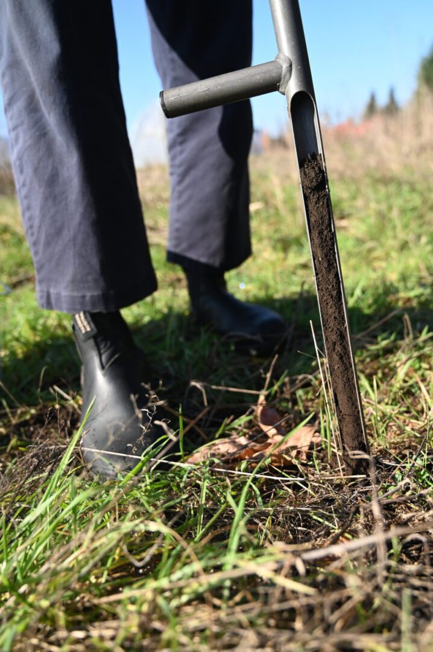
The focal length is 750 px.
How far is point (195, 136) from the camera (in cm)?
98.0
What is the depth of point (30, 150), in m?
0.737
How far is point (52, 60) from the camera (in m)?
0.694
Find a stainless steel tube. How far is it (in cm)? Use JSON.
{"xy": [222, 89], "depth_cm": 58.6}
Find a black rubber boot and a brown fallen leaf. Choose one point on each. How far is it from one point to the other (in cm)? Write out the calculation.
Black rubber boot: pixel (113, 394), depth: about 75.5 cm
Brown fallen leaf: pixel (229, 450), depth: about 72.6 cm
Gap across the image: about 12.8 cm
Depth gap = 75.5 - 72.6 = 2.9 cm
Straight-line distance = sqrt(gap across the image^2 + depth gap^2) = sqrt(12.8^2 + 2.9^2) = 13.1 cm
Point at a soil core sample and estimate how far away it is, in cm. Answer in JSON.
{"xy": [333, 308], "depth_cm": 62.4}
